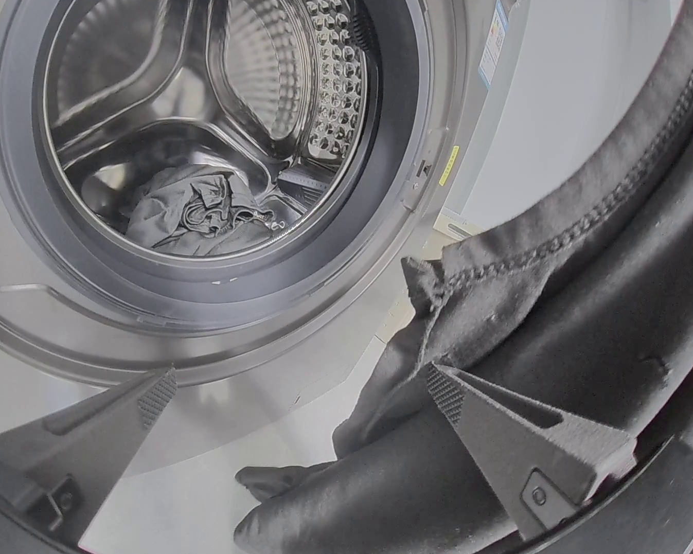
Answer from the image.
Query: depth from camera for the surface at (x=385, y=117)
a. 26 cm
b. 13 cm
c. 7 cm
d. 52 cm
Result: a
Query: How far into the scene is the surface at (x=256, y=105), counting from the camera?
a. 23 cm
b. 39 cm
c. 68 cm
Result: b
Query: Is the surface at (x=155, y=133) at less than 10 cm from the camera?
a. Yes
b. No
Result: b
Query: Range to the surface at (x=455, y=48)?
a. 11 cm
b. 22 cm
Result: b
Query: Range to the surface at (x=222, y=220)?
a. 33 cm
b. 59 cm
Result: a
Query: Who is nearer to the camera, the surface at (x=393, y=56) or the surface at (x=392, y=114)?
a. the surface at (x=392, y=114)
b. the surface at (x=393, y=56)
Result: b
